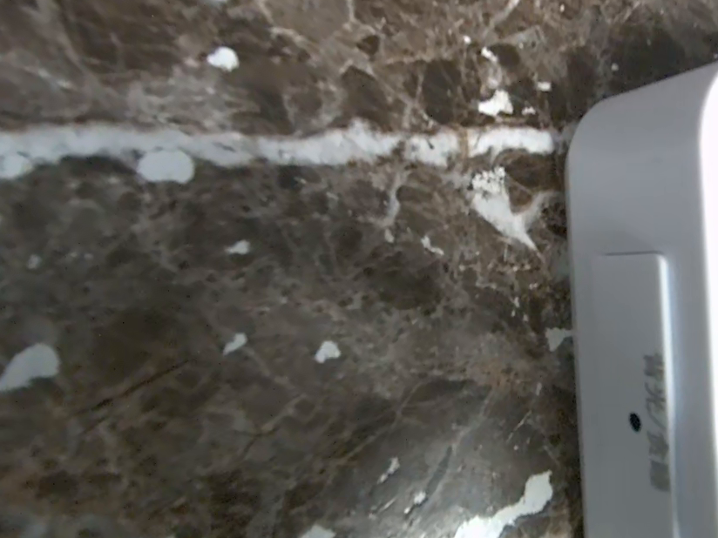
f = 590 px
**Not the pixel distance, the real one: how far is the surface at <428, 12> from the surface at <627, 8>?
(1) 6.4 in
(2) 1.4 in
(3) 2.3 in
(4) 3.9 in**
3

**Which is closer: the alarm at <701, 360>, the surface at <428, 12>?
(1) the surface at <428, 12>
(2) the alarm at <701, 360>**
2

**Need depth of the surface at <600, 346> from the camera.
(1) 9.5 in
(2) 4.7 in**
2

**Checking: how far is the surface at <692, 460> from my camera right now?
(1) 1.6 in
(2) 3.8 in
(3) 2.5 in
(4) 1.1 in**
2

**Estimate the distance that separates the alarm at <701, 360> and the surface at <436, 122>.
(1) 2.8 in
(2) 1.9 in
(3) 1.3 in
(4) 4.2 in**
1

**distance camera the surface at <436, 122>
(1) 8.2 in
(2) 5.1 in**
2

**How far apart, point to point, are the surface at <692, 460> and the surface at <418, 489>?
(1) 2.2 in
(2) 0.2 in
(3) 0.5 in
(4) 1.1 in**
1

